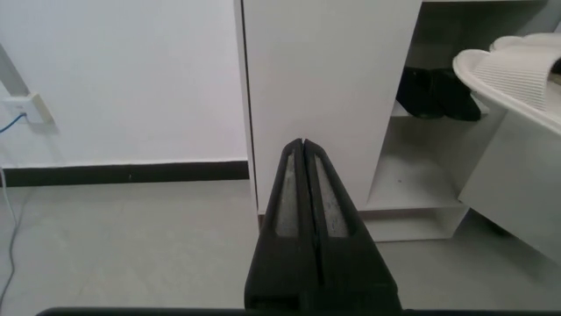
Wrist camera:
If I drew a straight line from pixel <39, 302> to pixel <224, 74>, how long would it be in cm? Answer: about 66.7 cm
How much distance separates the camera from pixel <228, 252> in cm? Answer: about 72.6 cm
Estimate how far from the lens pixel <224, 74> is. Report lengths in cm. Answer: about 70.7 cm
i need the depth for pixel <231, 90>
Report lengths in cm. Answer: about 73.5 cm
pixel <364, 92> or pixel <194, 40> nearer to camera Answer: pixel <364, 92>
Distance of pixel <74, 103> from the lens in cm? Answer: about 73.2 cm
Could you estimate how far pixel <39, 302> is from the camera in cm? Answer: about 63.8 cm
